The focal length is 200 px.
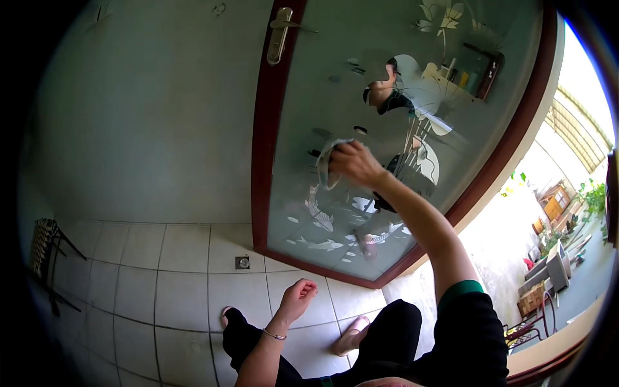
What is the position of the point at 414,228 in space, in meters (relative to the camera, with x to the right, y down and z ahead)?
(0.203, 0.064, 0.381)

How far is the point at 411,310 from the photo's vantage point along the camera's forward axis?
1.721 ft

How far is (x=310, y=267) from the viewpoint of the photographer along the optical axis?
1033 millimetres

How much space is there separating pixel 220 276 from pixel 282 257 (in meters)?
0.357

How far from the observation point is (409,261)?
2.661ft

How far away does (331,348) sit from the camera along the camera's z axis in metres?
0.731

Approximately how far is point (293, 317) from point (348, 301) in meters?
0.655

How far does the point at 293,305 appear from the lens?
1.349ft

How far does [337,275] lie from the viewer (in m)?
1.026

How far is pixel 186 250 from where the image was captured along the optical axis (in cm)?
87.4

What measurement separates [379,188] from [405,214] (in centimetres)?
8.7

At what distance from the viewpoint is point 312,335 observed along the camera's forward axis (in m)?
0.774

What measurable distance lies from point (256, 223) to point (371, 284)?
27.42 inches

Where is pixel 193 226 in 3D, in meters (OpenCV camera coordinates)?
(-0.739, 0.167, 0.990)

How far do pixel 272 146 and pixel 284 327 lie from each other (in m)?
0.480

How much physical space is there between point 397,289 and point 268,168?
0.938m

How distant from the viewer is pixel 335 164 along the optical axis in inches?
18.70

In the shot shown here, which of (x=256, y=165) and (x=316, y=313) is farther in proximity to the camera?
(x=316, y=313)

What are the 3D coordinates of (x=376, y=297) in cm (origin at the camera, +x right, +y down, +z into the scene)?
(32.5, 55.3, 97.9)
